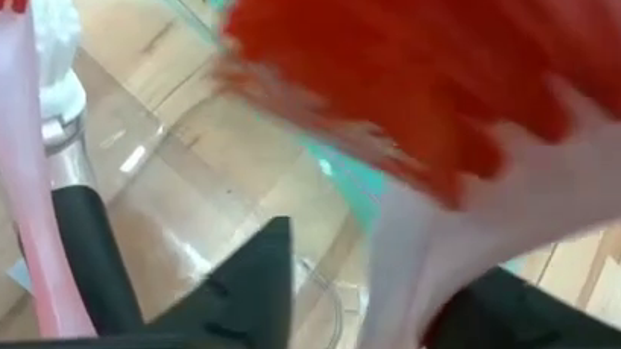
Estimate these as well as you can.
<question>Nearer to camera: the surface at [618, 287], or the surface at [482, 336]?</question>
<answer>The surface at [482, 336]</answer>
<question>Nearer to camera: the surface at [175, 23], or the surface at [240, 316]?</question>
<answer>The surface at [240, 316]</answer>
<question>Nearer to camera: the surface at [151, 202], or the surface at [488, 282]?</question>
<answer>The surface at [488, 282]</answer>
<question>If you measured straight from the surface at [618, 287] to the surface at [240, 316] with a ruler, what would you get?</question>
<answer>~37.3 cm</answer>
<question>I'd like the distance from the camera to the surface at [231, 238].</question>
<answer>~24.0 cm</answer>
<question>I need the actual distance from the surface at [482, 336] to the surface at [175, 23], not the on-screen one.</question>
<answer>~22.0 cm</answer>
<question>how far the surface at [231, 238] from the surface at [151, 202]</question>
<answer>~4.2 cm</answer>
